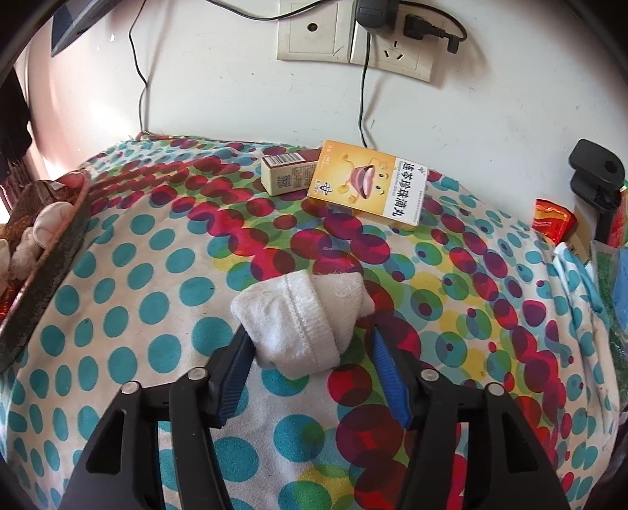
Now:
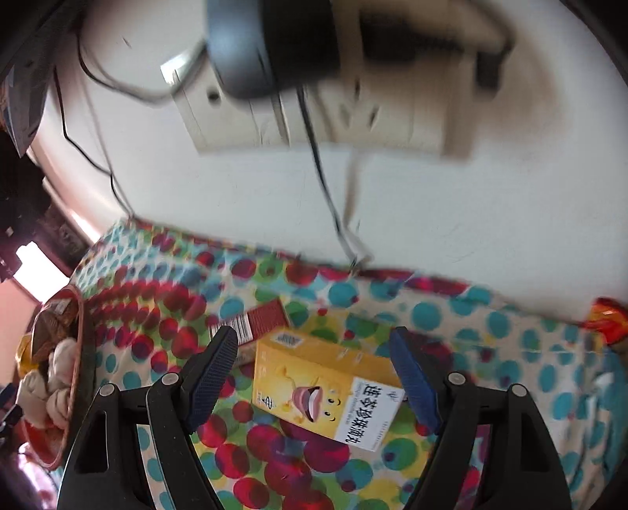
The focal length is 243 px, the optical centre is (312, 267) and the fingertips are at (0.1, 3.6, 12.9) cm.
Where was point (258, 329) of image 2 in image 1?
[308, 157]
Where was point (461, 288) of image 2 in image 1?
[437, 177]
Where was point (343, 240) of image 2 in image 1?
[361, 132]
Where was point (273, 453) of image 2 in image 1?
[320, 251]
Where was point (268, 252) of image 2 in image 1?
[293, 145]
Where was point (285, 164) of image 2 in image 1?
[339, 75]
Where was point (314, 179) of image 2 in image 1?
[358, 85]
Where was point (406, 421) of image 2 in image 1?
[425, 231]
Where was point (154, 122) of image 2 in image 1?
[242, 32]
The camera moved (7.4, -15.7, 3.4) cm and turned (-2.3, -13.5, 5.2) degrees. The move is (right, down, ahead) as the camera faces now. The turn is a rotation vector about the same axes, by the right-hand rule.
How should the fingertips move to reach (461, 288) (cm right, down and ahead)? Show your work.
Match in image 1: (437, 177)
Lens distortion: too large to triangulate
Estimated depth ≈ 17.6 cm
Right of the camera ≈ 12.5 cm
Down from the camera ≈ 1.8 cm
From the fingertips = (right, down, depth) − fingertips = (12.5, 1.8, 17.6) − (0.1, 3.6, 12.9) = (12.4, -1.8, 4.7) cm
Between the fingers? no
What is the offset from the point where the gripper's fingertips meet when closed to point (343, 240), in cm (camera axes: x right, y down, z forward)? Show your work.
Match in image 1: (361, 132)
Lens distortion: too large to triangulate
Estimated depth ≈ 19.7 cm
Right of the camera = (x − centre x) × depth / focal length = (343 − 312) × 19.7 / 243 = 2.5 cm
Down from the camera = (y − centre y) × depth / focal length = (240 − 267) × 19.7 / 243 = -2.2 cm
From the fingertips = (right, down, depth) − fingertips = (2.5, -2.2, 19.7) − (0.1, 3.6, 12.9) = (2.4, -5.8, 6.8) cm
Between the fingers? no
